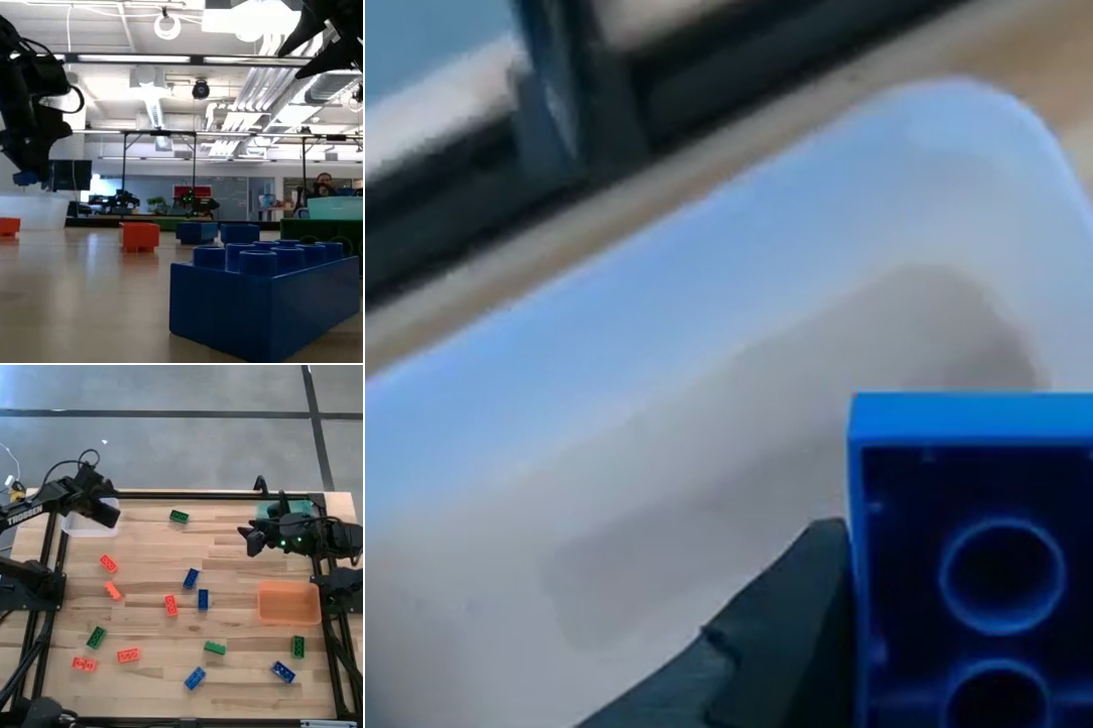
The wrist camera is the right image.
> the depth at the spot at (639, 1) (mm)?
218 millimetres.
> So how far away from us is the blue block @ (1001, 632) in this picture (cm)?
8.2 centimetres.
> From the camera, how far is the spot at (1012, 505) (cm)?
8.4 centimetres.
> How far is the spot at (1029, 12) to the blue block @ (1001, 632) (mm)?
167 millimetres.
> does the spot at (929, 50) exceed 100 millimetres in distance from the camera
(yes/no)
Yes.
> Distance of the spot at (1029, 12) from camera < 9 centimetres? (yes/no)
No.
